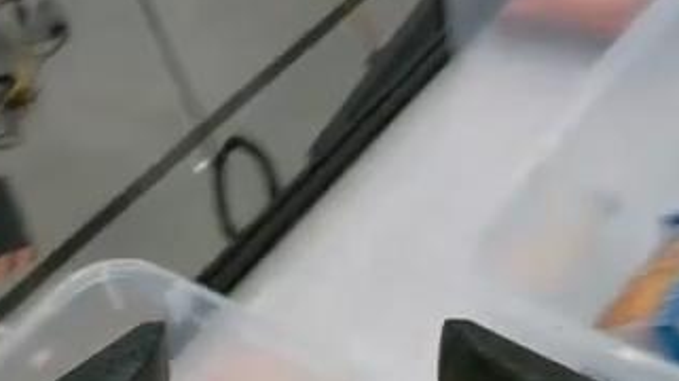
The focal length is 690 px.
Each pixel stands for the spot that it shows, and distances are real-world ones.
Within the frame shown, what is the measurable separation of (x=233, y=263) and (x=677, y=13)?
451 mm

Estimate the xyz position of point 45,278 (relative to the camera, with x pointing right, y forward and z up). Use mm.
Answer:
(-787, 1739, -233)

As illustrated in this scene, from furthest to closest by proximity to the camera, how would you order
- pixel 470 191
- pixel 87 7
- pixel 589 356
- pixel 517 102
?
pixel 87 7 > pixel 517 102 > pixel 470 191 > pixel 589 356

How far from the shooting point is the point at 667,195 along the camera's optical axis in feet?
1.609

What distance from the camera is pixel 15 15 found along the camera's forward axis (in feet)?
9.965

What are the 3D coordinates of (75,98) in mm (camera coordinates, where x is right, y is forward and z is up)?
(-967, 2429, 339)

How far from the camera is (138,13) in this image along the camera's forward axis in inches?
113.04

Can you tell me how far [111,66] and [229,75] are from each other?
0.529m

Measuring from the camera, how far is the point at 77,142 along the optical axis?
2210mm

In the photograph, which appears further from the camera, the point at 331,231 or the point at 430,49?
the point at 430,49

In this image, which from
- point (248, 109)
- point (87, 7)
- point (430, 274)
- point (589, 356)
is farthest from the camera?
point (87, 7)

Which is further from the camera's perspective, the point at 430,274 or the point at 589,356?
the point at 430,274

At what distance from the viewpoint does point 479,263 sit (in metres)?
0.466

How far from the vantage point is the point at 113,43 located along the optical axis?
8.857 feet

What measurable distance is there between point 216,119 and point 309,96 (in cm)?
30.6

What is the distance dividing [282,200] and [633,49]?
32.5 cm

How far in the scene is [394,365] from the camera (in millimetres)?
417

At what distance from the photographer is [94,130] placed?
7.383 feet

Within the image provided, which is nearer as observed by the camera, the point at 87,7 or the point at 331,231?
the point at 331,231

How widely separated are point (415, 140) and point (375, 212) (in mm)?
86

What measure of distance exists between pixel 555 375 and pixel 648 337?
293mm

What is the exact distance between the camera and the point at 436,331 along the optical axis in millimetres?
431

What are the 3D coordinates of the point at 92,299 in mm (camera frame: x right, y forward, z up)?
(-108, 285, -47)
